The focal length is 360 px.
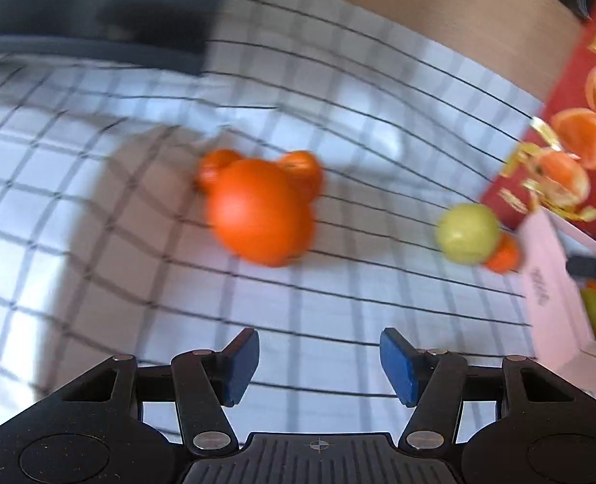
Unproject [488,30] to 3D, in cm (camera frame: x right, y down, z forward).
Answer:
(22.3, -25.5, 33.5)

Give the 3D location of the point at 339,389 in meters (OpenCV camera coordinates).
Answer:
(0.026, 0.094, 0.216)

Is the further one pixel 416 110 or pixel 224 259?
pixel 416 110

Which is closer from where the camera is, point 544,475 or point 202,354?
point 544,475

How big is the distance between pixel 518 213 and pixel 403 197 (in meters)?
0.173

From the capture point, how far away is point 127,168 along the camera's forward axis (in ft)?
0.786

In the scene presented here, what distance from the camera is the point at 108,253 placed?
0.211m

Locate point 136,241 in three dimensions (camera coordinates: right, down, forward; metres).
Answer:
(-0.111, -0.001, 0.232)

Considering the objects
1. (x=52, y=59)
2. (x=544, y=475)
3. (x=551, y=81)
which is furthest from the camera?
(x=551, y=81)

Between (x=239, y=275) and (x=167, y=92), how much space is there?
8.38 inches

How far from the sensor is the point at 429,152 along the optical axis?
1.276 feet

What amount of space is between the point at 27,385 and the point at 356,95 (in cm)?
37.1

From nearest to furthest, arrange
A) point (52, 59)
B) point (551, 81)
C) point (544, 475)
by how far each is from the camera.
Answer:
1. point (544, 475)
2. point (52, 59)
3. point (551, 81)

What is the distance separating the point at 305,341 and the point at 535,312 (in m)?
0.252

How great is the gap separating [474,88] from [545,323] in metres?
0.291

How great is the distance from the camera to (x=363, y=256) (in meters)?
0.307

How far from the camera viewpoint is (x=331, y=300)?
0.869ft

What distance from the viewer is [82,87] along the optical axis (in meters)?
0.321

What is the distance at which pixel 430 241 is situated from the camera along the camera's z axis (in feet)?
1.156

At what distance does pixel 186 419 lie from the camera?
6.7cm

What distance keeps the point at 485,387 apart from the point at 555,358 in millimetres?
263

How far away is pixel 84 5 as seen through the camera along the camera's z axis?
8.28 inches
